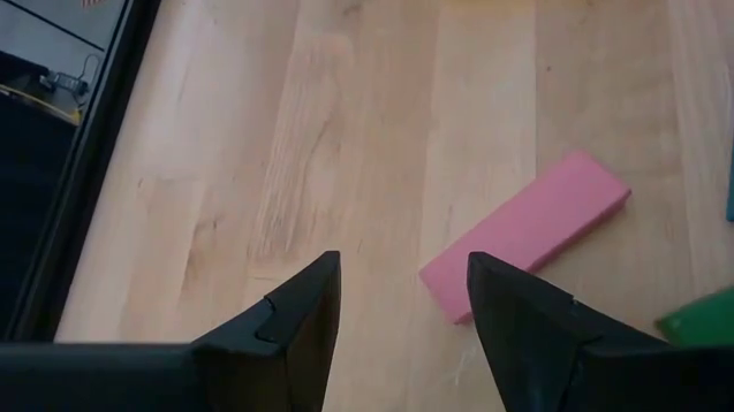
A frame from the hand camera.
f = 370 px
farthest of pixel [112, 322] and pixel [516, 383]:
Pixel [112, 322]
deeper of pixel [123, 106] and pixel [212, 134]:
Pixel [123, 106]
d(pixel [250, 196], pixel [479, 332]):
15 cm
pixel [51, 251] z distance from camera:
25 cm
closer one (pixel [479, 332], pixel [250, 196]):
Pixel [479, 332]
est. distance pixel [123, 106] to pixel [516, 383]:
33 cm
